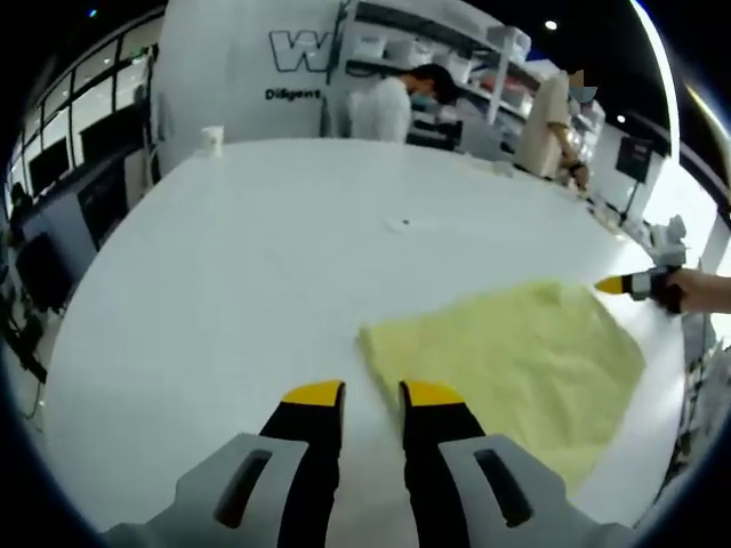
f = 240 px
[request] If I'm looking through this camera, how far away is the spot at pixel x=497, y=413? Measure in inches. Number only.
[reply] 5.6
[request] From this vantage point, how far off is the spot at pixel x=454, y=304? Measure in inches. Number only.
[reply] 9.3
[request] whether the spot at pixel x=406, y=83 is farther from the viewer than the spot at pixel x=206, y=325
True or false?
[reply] True.
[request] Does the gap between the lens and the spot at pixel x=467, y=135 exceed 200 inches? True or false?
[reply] False.
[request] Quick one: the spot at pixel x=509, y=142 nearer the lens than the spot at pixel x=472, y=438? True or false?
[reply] False.
